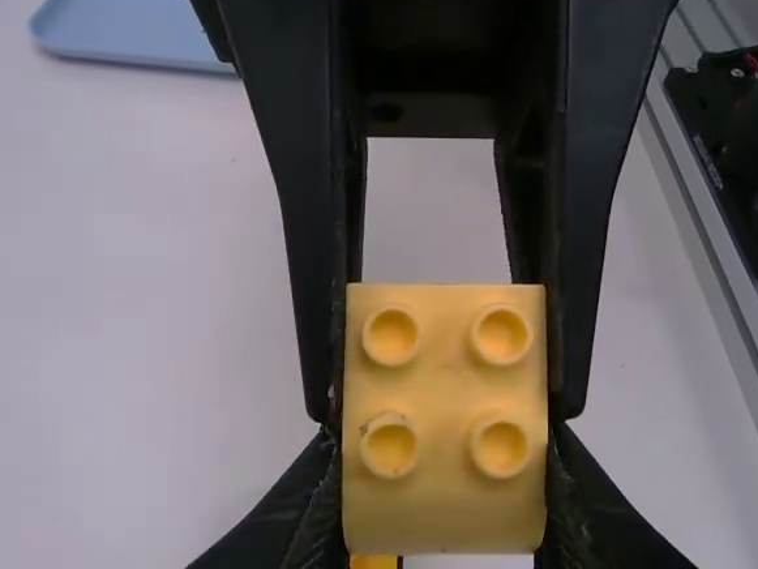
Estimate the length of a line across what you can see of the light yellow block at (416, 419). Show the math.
Physical size ≈ 3.1 cm
Edges: (343, 419), (545, 419)
Size in the image = 545 - 343 = 202 px
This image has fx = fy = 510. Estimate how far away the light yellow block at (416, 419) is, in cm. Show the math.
Depth = focal length * physical size / size in the image = 510 * 3.1 / 202 = 7.8 cm
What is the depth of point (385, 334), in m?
0.08
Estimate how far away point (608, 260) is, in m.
0.34
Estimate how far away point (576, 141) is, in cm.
7.7
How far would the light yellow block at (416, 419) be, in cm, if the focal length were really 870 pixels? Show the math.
Depth = focal length * physical size / size in the image = 870 * 3.1 / 202 = 13.4 cm
